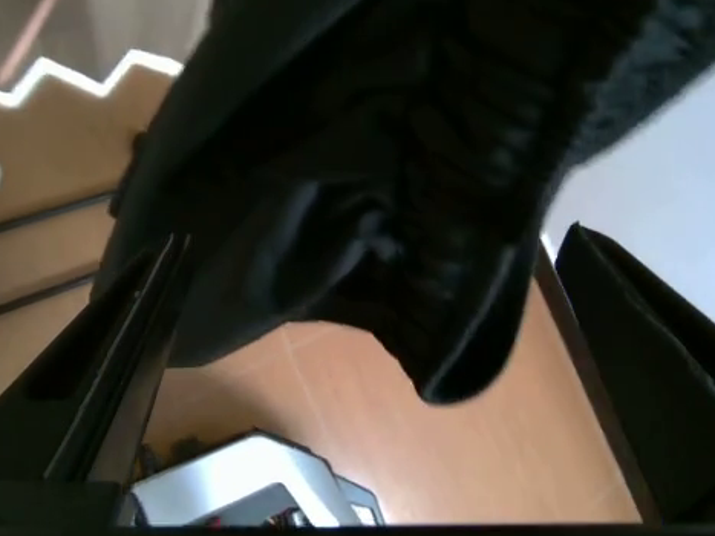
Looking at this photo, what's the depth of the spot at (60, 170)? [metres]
roughly 1.123 metres
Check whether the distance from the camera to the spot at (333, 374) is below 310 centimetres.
yes
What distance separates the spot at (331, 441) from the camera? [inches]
roughly 48.5 inches
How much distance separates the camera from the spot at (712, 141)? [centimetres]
roughly 110.4 centimetres
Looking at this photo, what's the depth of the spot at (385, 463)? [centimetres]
roughly 126.8 centimetres
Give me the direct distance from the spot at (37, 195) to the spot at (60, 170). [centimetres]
roughly 7.7 centimetres
